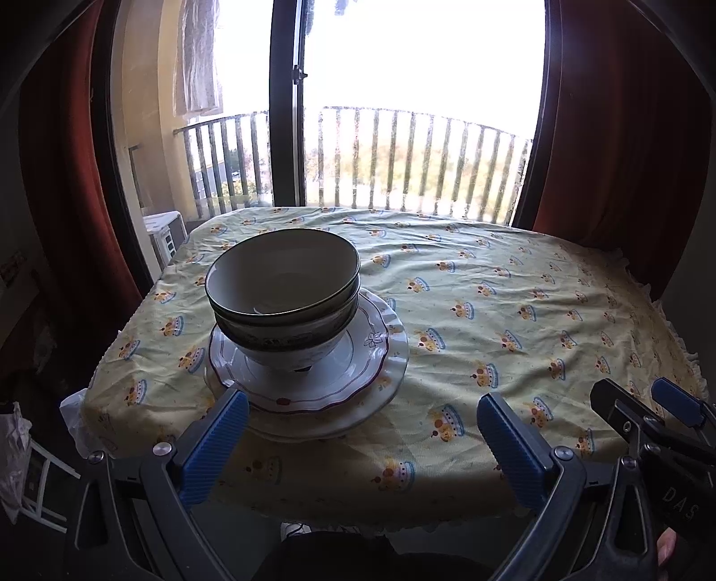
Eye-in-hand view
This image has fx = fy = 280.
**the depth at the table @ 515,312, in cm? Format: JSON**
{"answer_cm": 37.8}

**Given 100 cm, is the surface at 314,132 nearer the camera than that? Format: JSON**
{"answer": true}

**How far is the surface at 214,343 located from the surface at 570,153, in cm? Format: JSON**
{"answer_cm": 86.4}

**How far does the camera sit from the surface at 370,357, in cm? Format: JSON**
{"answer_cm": 24.9}

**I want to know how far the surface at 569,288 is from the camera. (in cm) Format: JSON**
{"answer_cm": 44.4}

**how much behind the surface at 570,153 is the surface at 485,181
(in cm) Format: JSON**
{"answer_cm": 26.2}

